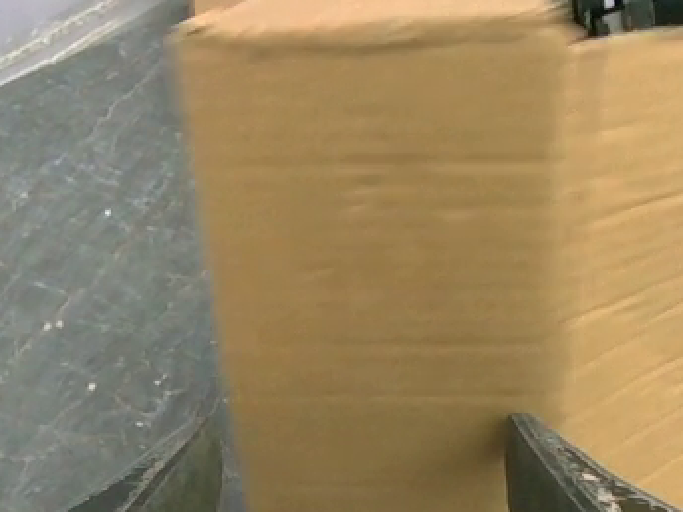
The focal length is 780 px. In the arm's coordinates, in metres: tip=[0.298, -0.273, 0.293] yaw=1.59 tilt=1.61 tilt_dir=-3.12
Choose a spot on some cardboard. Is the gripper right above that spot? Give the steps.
Cardboard: at (479, 213)
Spot straight below the gripper: (341, 468)
Offset right in the picture ~ 0.013 m
Offset up in the picture ~ 0.018 m
Picture right, in the arm's axes = (cos(yaw), sin(yaw)) = (cos(1.59), sin(1.59)) = (-0.019, 1.000)
Picture up, in the arm's axes = (-sin(yaw), cos(yaw)) = (-1.000, -0.019)
Move = offset right * picture right + offset up * picture up = 0.013 * (-0.019, 1.000) + 0.018 * (-1.000, -0.019) = (-0.018, 0.013) m
Target = tip + move = (0.298, -0.273) + (-0.018, 0.013) = (0.280, -0.260) m
Distance to move = sqrt((-0.018)**2 + 0.013**2) = 0.022 m
Lined up (within 0.02 m)? 0.022 >= 0.02, so no
